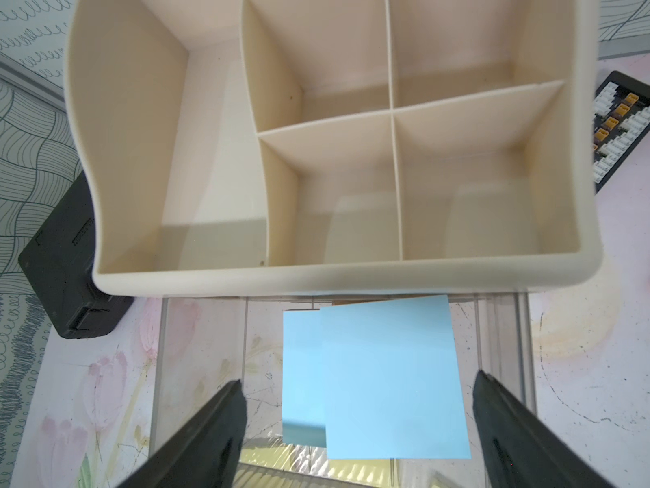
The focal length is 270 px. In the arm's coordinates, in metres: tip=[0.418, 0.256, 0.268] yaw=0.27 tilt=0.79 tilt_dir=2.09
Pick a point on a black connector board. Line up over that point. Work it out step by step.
Black connector board: pixel (630, 104)
Where the gripper would land: (385, 371)
Offset right in the picture ≈ 0.261 m
Offset up in the picture ≈ 0.250 m
Picture right, in the arm's axes = (cos(yaw), sin(yaw)) = (cos(0.27), sin(0.27)) = (0.964, 0.267)
Picture up, in the arm's axes = (-sin(yaw), cos(yaw)) = (-0.267, 0.964)
Move = offset right × picture right + offset up × picture up = 0.261 × (0.964, 0.267) + 0.250 × (-0.267, 0.964) = (0.185, 0.311) m
Goal = tip + move = (0.418, 0.256) + (0.185, 0.311) = (0.603, 0.567) m
Length of the move = √(0.185² + 0.311²) = 0.362 m
Lined up to begin with (within 0.02 m)? 0.362 ≥ 0.02, so no
